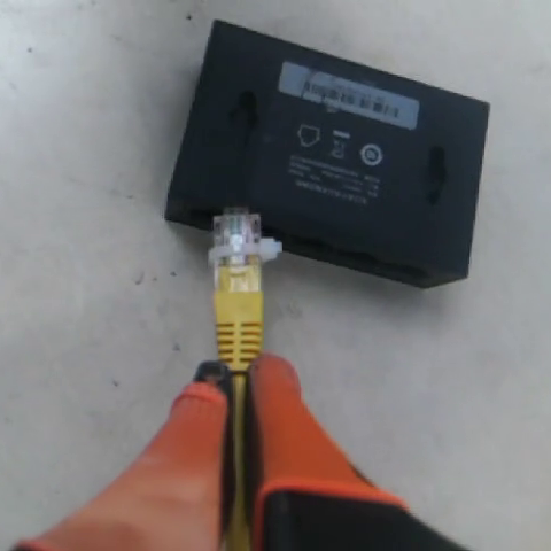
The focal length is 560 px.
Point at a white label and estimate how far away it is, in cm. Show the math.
Pixel: (349, 94)
Opposite edges: (280, 77), (416, 117)
Apparent size = √((416 - 280)² + (117 - 77)²) = 142 px
Actual size ≈ 3.9 cm
Distance = focal length × actual size / apparent size = 560 × 3.9 / 142 = 15.4 cm
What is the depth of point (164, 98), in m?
0.17
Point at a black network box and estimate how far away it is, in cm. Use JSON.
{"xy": [338, 155], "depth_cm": 14.9}
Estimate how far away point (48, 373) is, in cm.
14.8
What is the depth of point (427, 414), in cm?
16.3
